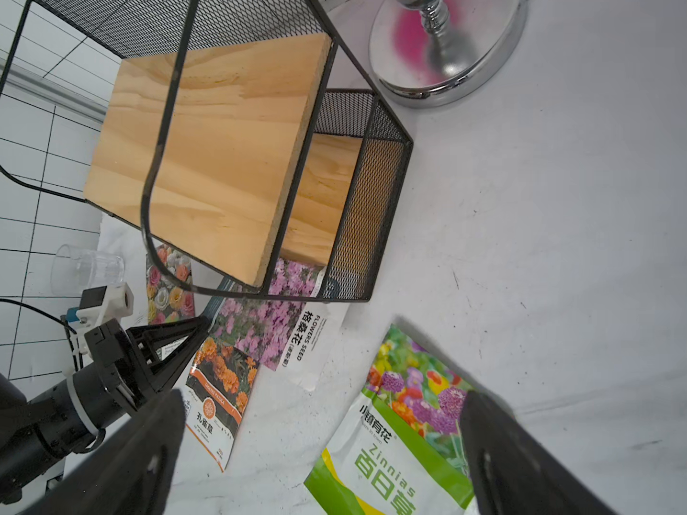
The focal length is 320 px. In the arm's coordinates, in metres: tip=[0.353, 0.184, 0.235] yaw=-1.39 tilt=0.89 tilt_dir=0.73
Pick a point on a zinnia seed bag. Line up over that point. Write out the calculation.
Zinnia seed bag: pixel (392, 465)
Spot straight below the gripper: (464, 353)
Error right in the image ≈ -0.066 m
Error up in the image ≈ -0.091 m
Image right, in the arm's axes = (cos(yaw), sin(yaw)) = (cos(-1.39), sin(-1.39)) = (0.180, -0.984)
Image up, in the arm's axes = (-sin(yaw), cos(yaw)) = (0.984, 0.180)
Move = error right × image right + error up × image up = -0.066 × (0.180, -0.984) + (-0.091) × (0.984, 0.180) = (-0.101, 0.049) m
Goal = tip + move = (0.353, 0.184) + (-0.101, 0.049) = (0.252, 0.233) m
Length of the move = √((-0.101)² + 0.049²) = 0.112 m
Lined up already (within 0.02 m)? 0.112 ≥ 0.02, so no
